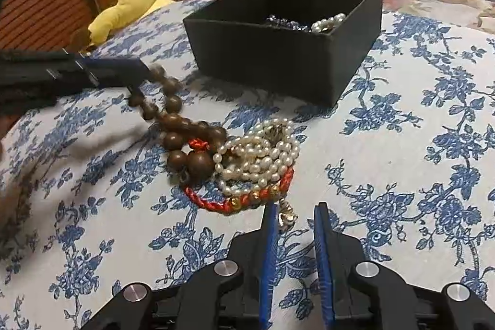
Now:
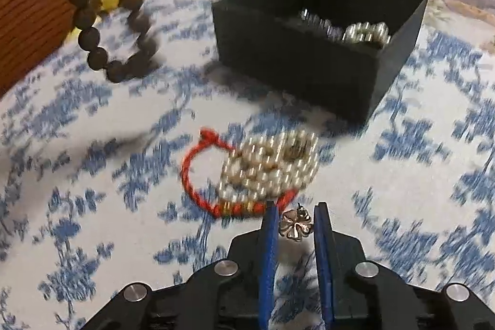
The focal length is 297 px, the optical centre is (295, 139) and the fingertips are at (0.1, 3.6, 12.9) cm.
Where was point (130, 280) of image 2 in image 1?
[130, 279]
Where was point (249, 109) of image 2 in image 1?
[227, 108]
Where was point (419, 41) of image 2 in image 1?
[385, 25]
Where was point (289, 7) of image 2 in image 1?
[258, 15]
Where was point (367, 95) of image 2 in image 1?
[328, 76]
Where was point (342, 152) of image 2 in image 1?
[314, 132]
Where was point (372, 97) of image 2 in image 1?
[333, 77]
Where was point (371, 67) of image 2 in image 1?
[323, 46]
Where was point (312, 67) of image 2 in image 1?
[275, 60]
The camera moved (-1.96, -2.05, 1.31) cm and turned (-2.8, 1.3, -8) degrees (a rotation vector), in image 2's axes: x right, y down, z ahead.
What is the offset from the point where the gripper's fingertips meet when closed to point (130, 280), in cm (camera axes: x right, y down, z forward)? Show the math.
In image 1: (130, 279)
Lens distortion: too large to triangulate
Depth ≈ 12.0 cm
Right of the camera ≈ -8.4 cm
Down from the camera ≈ 7.2 cm
From the fingertips = (right, down, depth) - fingertips = (-8.4, 7.2, 12.0) - (0.1, 3.6, 12.9) = (-8.5, 3.6, -0.9) cm
If I closed now, would that point be between the fingertips? no
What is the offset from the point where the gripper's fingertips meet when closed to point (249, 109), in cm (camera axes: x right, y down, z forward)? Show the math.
In image 1: (227, 108)
Lens distortion: small
Corrected for the turn = (227, 108) rotated by (2.8, -1.3, 8) degrees = (225, 83)
Parallax in y = 83 - 109 = -26 px
Pixels from centre = 83 - 139 = -56 px
Depth = (focal length × move down - pixels from centre × move ahead) / parallax = (297 × (-2.05) - (-56) × 1.31) / (-26) = (-608.85 - (-73.36)) / (-26) = -535.49 / (-26) = 20.6 cm
Right of the camera = (x - centre x) × depth / focal length = (249 - 295) × 20.6 / 297 = -3.2 cm
Down from the camera = (y - centre y) × depth / focal length = (109 - 139) × 20.6 / 297 = -2.1 cm
From the fingertips = (right, down, depth) - fingertips = (-3.2, -2.1, 20.6) - (0.1, 3.6, 12.9) = (-3.3, -5.7, 7.7) cm
If I closed now, would that point be between the fingertips? no
